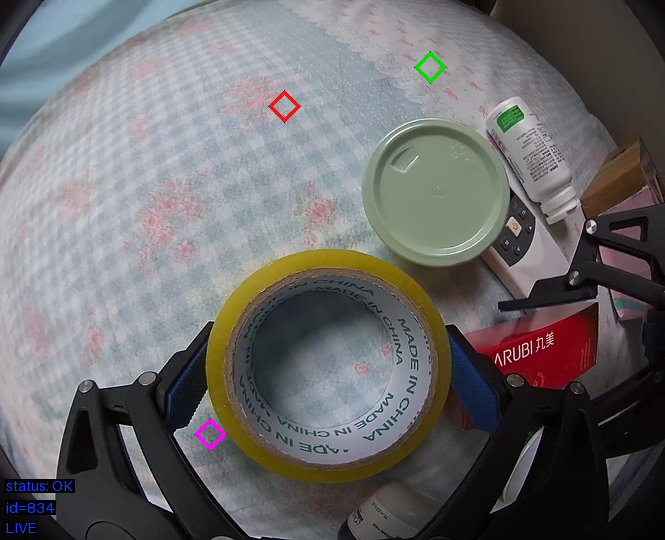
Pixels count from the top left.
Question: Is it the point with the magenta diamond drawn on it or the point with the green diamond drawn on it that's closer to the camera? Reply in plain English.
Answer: The nearer to the camera, of the point with the magenta diamond drawn on it and the point with the green diamond drawn on it, is the point with the magenta diamond drawn on it.

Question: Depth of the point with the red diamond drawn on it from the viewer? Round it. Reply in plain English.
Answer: The estimated depth of the point with the red diamond drawn on it from the camera is 16 cm.

